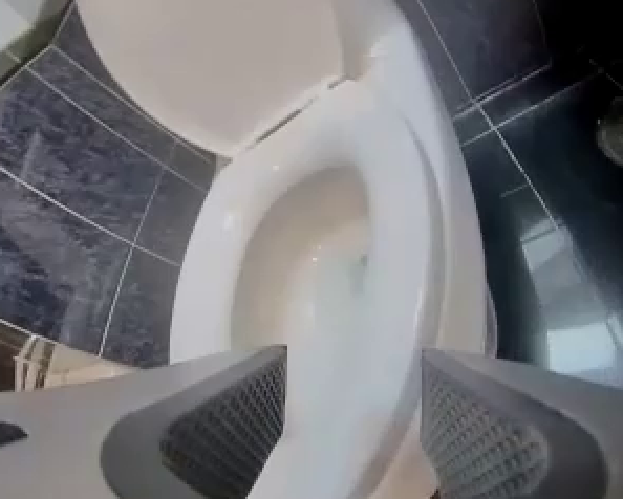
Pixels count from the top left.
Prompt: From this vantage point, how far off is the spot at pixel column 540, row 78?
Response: 56.9 cm.

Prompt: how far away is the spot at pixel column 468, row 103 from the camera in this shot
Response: Close to 68.4 cm.

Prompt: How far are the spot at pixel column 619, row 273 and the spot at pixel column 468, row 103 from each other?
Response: Roughly 53.3 cm in a straight line.

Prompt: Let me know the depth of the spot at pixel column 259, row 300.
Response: 43.8 cm.

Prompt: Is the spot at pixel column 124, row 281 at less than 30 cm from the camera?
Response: Nope.

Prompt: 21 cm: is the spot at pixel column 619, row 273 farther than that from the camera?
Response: Yep.

